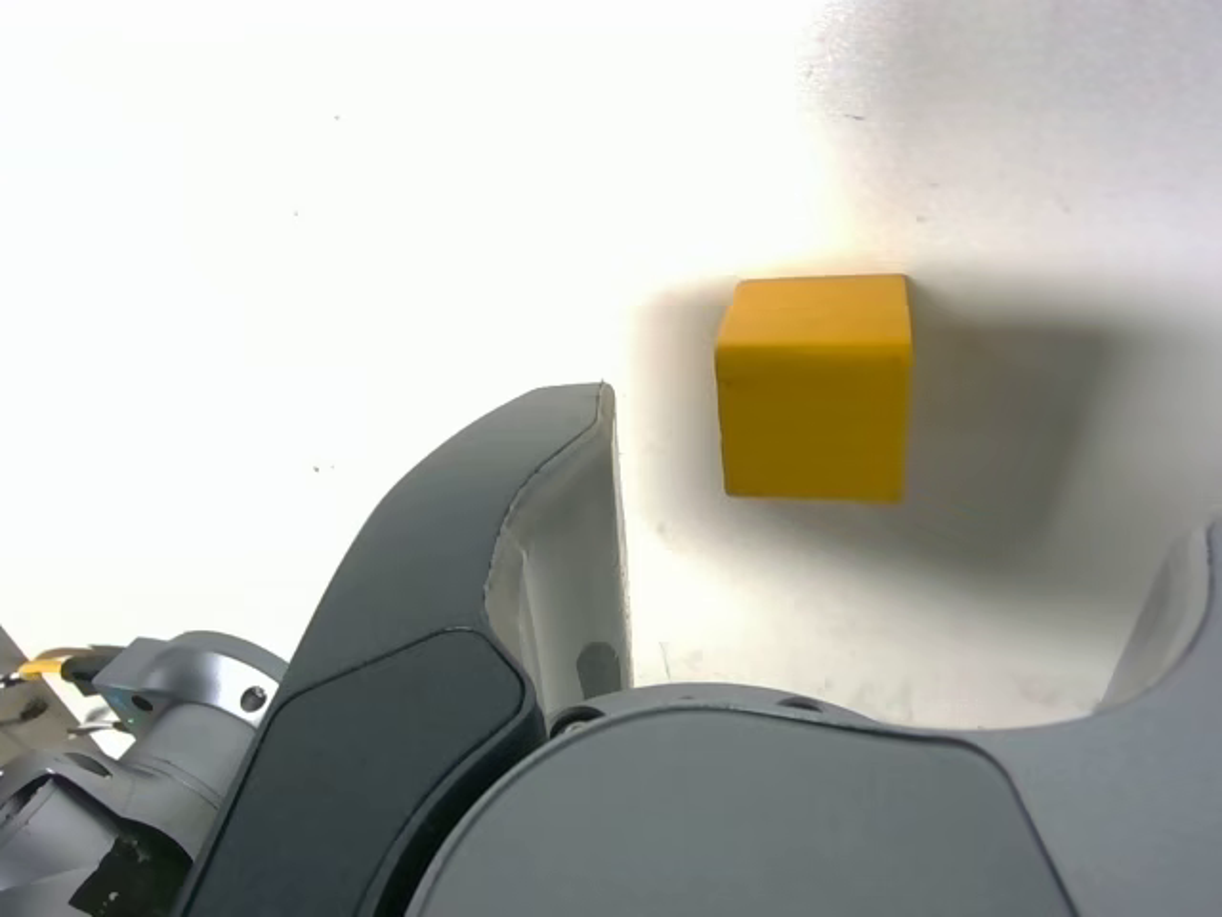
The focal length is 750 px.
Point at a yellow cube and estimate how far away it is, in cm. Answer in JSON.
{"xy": [812, 348], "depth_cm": 15.5}
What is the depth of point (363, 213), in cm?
21.0
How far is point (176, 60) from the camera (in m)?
0.20
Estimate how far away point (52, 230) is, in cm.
24.5
